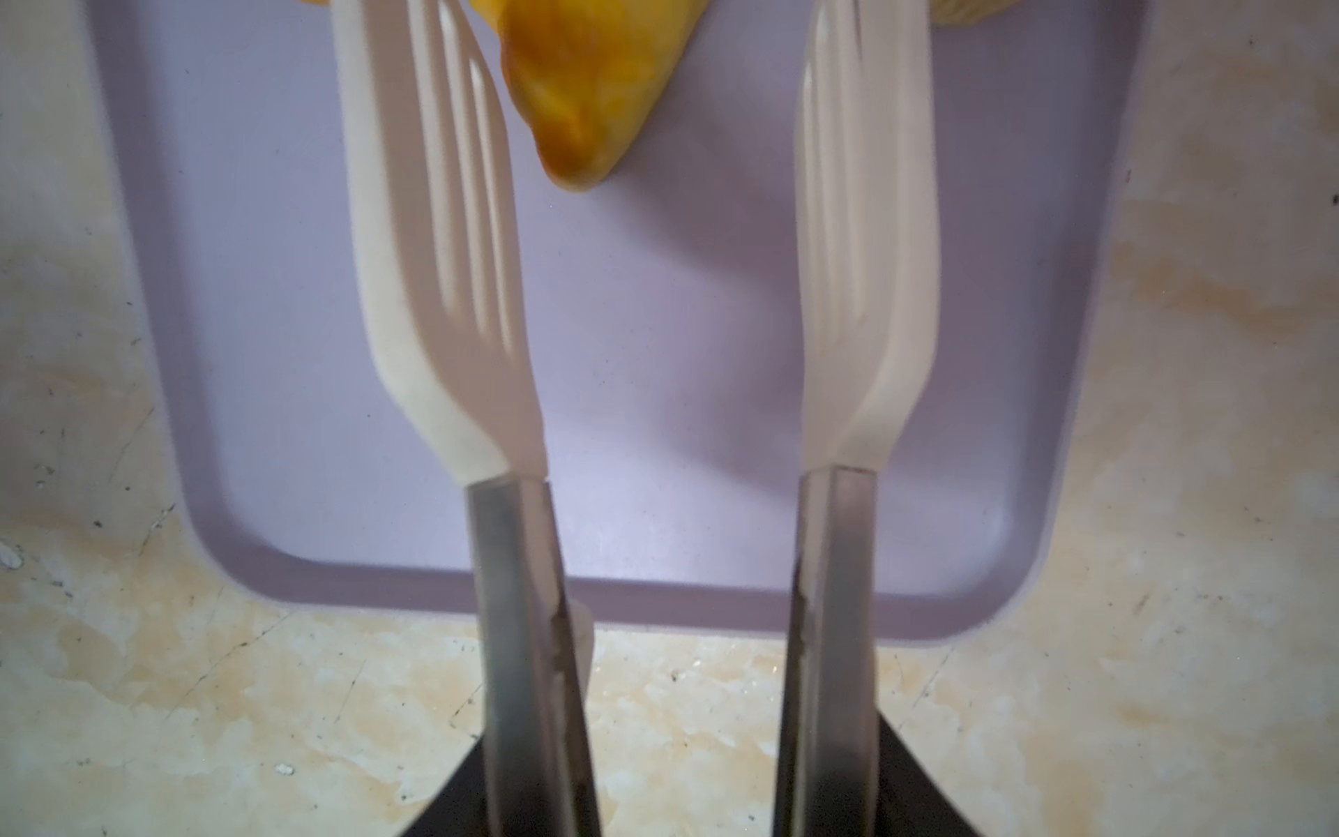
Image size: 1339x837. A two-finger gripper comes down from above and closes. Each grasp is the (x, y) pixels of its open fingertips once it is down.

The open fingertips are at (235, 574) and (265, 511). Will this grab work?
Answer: Yes

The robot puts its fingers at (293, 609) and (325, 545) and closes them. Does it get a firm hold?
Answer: Yes

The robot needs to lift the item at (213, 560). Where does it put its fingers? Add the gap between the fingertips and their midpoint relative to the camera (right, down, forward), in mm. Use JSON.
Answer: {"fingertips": [[283, 624], [355, 529]], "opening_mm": 48, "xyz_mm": [-125, 55, 162]}

